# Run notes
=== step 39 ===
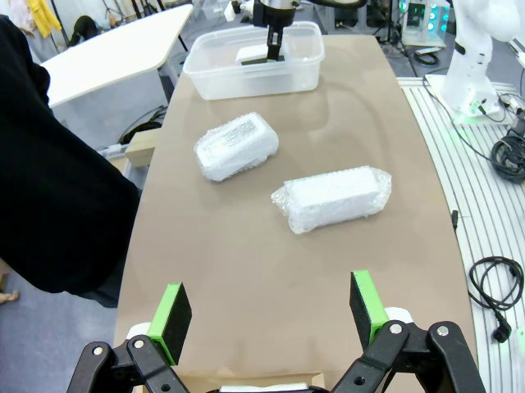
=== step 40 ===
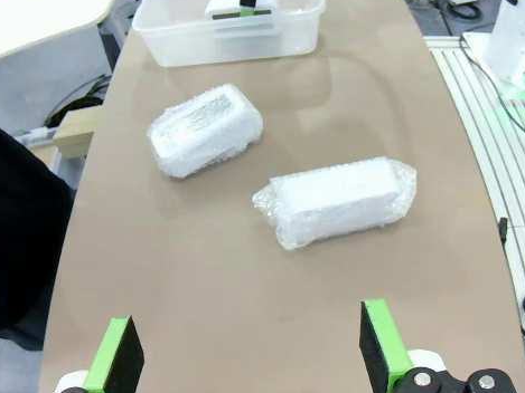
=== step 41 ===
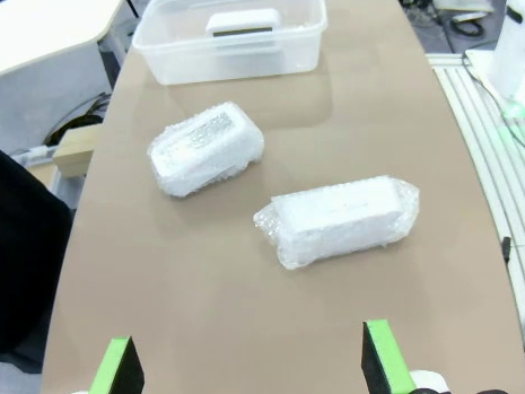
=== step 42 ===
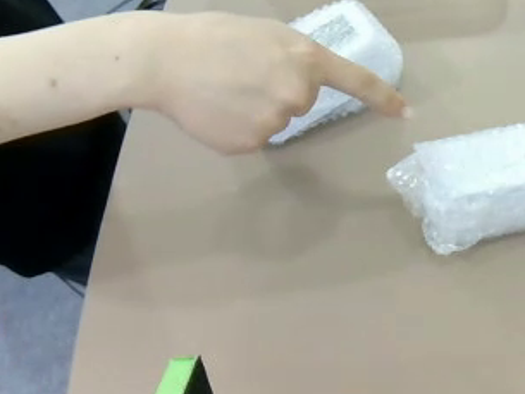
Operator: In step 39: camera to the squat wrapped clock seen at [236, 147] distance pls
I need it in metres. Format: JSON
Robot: {"value_m": 0.531}
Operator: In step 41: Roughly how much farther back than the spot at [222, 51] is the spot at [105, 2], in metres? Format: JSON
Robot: {"value_m": 0.377}
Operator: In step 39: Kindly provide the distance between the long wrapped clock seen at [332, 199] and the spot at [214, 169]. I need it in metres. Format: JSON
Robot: {"value_m": 0.224}
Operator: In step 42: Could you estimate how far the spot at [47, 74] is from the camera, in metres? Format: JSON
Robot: {"value_m": 0.381}
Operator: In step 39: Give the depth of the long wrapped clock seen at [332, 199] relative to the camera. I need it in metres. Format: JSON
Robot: {"value_m": 0.430}
